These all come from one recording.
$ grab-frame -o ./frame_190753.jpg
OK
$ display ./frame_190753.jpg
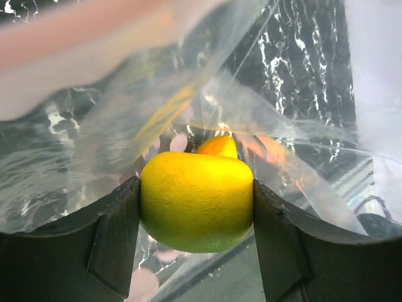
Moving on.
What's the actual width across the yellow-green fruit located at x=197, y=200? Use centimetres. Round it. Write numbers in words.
six centimetres
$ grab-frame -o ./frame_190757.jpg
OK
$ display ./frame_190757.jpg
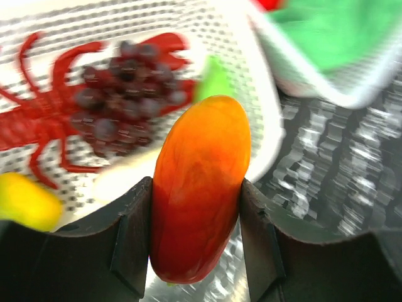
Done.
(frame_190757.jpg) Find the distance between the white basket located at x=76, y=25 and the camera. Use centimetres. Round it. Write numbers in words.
twenty-seven centimetres
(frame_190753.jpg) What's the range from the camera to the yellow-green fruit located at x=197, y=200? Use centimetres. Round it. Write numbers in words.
twelve centimetres
